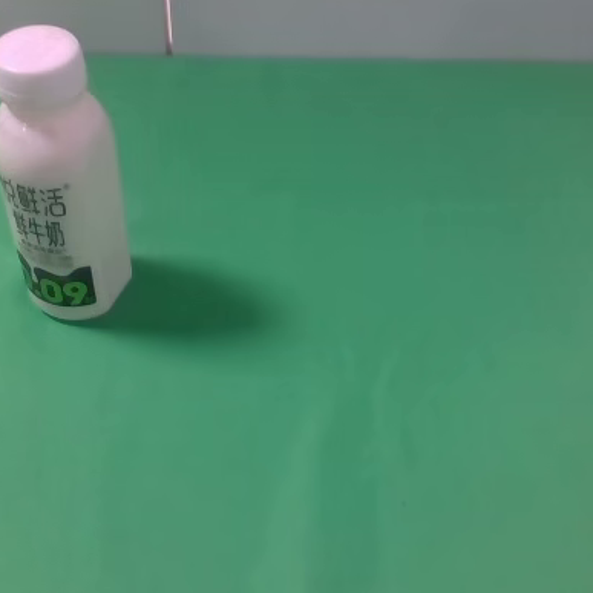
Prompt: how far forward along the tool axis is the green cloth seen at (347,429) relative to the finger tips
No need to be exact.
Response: Looks like 29 cm.

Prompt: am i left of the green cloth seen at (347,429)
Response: yes

